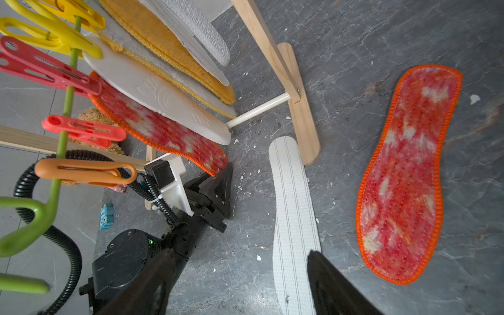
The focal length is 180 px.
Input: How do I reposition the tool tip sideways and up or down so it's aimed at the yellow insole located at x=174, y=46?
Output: The offset is 0.095 m left and 0.107 m up.
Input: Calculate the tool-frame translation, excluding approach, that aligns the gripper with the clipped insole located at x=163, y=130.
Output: Move 0.092 m left and 0.024 m up to align with the clipped insole located at x=163, y=130.
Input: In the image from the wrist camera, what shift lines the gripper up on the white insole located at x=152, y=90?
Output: Shift 0.099 m left and 0.064 m up.
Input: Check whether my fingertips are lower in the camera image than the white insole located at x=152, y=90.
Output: Yes.
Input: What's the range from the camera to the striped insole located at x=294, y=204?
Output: I'd estimate 0.278 m.
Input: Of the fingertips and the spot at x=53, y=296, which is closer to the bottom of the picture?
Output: The spot at x=53, y=296 is closer to the bottom edge than the fingertips.
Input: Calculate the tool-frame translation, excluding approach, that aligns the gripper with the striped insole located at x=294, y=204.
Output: In gripper coordinates, pointing the fingers straight at the striped insole located at x=294, y=204 calls for a shift of 0.080 m right and 0.097 m down.
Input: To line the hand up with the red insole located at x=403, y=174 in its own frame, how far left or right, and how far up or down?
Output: The alignment correction needed for the red insole located at x=403, y=174 in the gripper frame is 0.193 m right and 0.024 m down.
